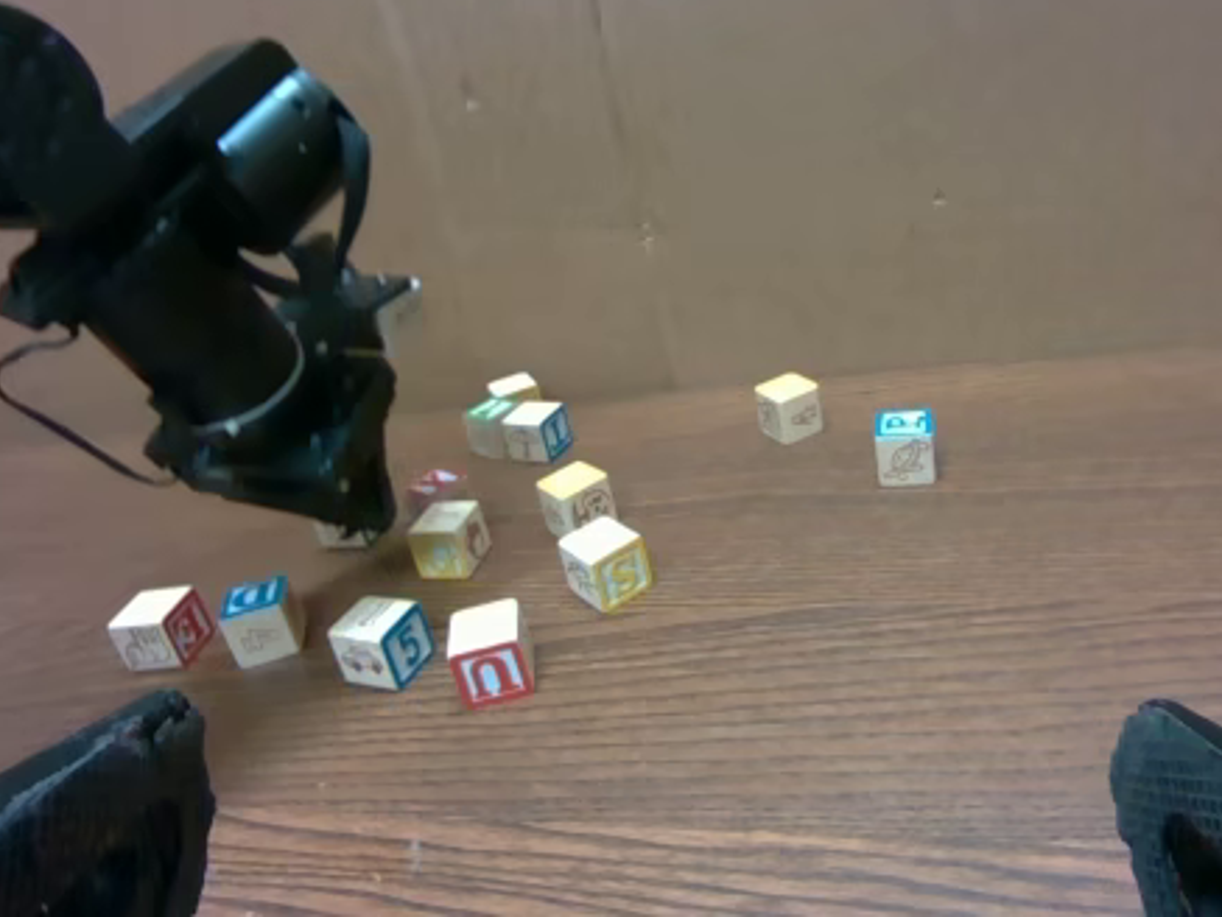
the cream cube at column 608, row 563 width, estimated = 4.3 centimetres.
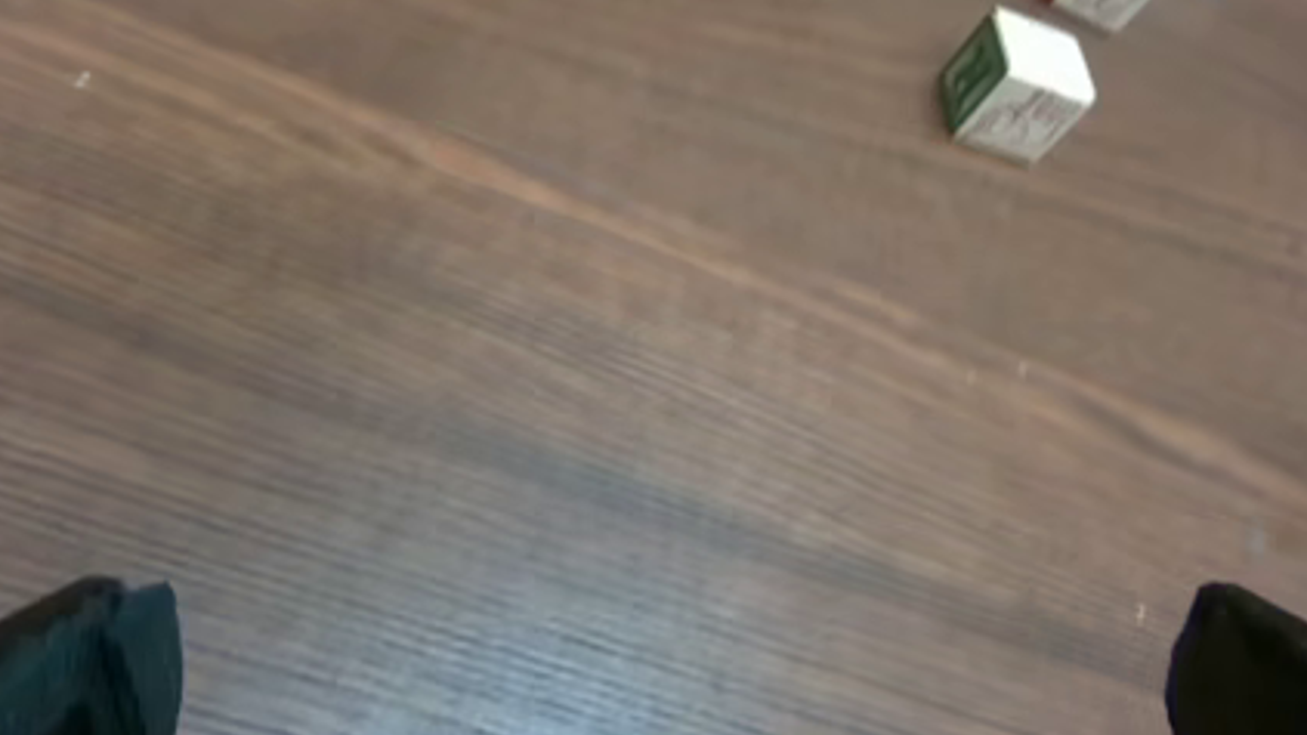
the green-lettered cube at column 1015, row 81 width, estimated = 4.6 centimetres.
